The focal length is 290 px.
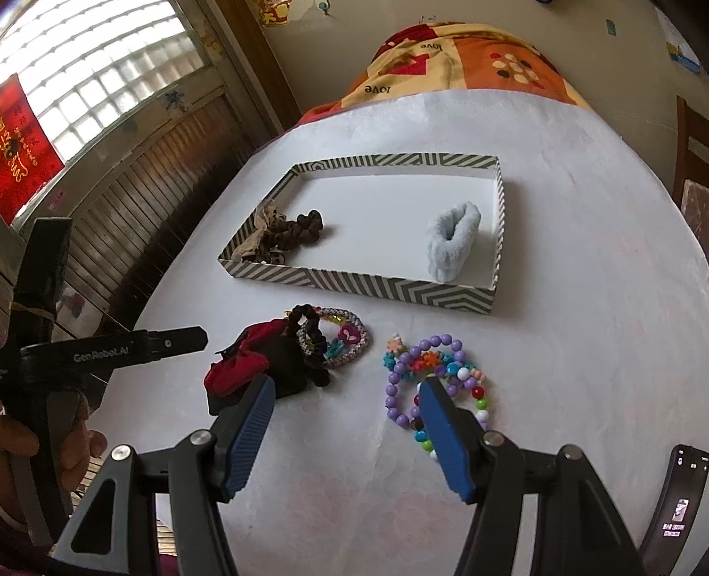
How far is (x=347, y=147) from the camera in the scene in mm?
481

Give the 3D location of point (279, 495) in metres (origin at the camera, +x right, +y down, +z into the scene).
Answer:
(-0.061, 0.170, 0.187)

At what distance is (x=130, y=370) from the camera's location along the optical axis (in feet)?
1.086

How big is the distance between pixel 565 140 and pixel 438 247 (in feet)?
1.213

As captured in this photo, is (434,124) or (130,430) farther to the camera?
(434,124)

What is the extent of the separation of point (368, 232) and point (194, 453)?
1.024ft

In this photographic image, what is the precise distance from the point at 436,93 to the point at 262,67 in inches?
23.38

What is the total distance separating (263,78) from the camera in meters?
0.691

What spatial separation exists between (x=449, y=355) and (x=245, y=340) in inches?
6.86

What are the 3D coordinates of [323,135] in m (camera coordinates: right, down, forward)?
(-0.059, -0.304, 0.516)

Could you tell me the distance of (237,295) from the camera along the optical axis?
347 millimetres

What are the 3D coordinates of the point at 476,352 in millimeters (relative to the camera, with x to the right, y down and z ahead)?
(101, 52, 220)

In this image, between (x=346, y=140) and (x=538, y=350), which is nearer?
(x=538, y=350)

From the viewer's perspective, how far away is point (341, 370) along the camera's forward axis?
0.245 meters

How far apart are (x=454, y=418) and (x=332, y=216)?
0.341 m

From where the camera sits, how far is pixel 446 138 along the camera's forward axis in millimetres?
410

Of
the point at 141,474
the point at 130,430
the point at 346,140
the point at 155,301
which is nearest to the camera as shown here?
the point at 141,474

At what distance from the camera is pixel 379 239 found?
13.09 inches

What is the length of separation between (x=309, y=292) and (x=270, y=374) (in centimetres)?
11.3

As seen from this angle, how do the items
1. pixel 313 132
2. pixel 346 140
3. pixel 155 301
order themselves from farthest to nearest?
pixel 313 132, pixel 346 140, pixel 155 301

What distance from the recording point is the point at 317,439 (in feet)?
0.695

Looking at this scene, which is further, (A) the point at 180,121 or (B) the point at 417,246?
(A) the point at 180,121

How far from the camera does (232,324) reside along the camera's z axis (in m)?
0.320
